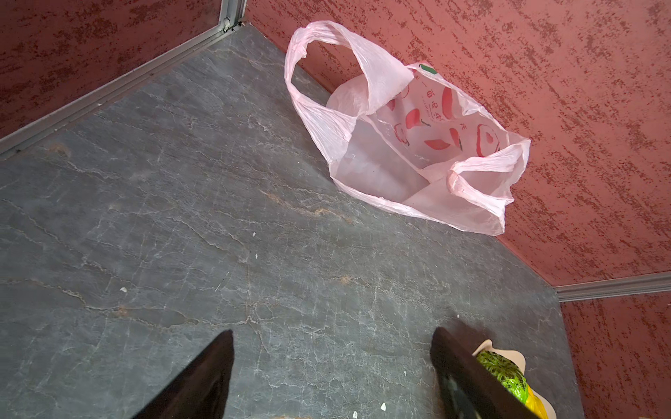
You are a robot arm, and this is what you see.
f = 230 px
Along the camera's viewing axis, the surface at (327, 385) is 12.0 inches out.
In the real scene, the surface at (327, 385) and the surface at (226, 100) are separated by 16.8 inches, point to point.
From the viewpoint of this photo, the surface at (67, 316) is 8.5 inches away.
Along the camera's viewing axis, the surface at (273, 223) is 13.9 inches out.
